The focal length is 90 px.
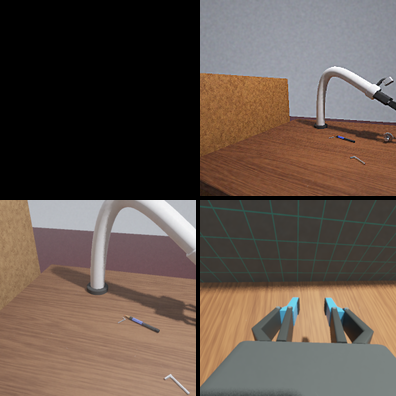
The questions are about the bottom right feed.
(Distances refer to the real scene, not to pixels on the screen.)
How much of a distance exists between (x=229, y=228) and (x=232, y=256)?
2.81 inches

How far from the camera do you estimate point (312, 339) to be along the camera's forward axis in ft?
0.807

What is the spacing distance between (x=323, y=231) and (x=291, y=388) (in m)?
0.267

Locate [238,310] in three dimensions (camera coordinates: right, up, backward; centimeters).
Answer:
(-16.5, -3.6, -29.3)

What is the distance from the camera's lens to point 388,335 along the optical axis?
0.246 meters

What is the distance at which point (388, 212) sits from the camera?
0.178 metres

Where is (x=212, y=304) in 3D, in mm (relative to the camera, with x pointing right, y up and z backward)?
(-238, -18, -305)

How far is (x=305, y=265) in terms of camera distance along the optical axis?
0.294 metres

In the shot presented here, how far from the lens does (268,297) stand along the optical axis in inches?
12.47

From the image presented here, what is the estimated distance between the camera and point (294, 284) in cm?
34.7

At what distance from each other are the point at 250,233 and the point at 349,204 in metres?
0.214

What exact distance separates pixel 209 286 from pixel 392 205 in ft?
1.711

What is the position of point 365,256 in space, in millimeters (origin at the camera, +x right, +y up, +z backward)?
(213, 129, -266)

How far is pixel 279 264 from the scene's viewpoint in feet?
0.945

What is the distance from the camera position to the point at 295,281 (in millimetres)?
353

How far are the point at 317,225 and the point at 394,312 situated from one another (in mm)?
370

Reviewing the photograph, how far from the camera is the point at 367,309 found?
29.1 centimetres
